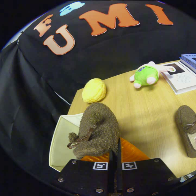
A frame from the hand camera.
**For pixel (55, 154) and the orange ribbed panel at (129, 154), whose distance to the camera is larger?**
pixel (55, 154)

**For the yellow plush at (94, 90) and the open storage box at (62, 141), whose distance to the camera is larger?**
the yellow plush

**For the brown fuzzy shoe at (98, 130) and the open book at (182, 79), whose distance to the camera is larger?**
the open book

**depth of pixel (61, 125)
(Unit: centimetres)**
31.9 centimetres

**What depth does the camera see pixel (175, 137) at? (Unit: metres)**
0.192 metres

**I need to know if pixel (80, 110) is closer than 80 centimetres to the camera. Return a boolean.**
true

